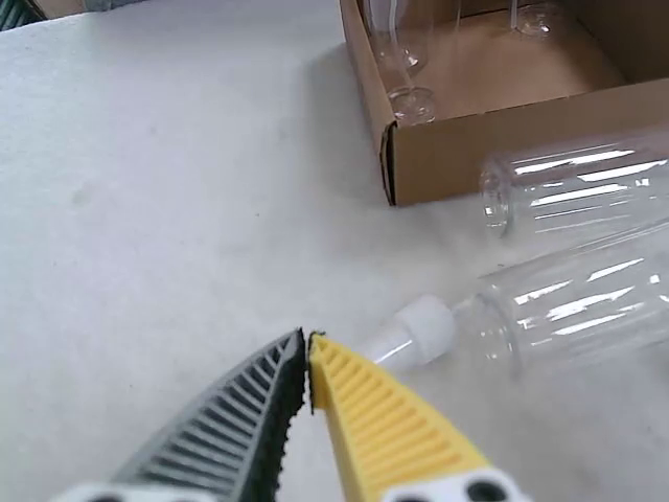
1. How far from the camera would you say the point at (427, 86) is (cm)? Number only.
36.4
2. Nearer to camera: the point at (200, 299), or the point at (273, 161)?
point at (200, 299)
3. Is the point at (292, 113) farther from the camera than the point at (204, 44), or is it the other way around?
point at (204, 44)
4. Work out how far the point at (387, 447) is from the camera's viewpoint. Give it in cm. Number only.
9.3
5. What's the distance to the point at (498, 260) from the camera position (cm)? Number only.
26.0
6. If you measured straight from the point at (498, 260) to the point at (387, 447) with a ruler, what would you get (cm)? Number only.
18.8
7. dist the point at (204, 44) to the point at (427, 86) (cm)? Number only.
21.8
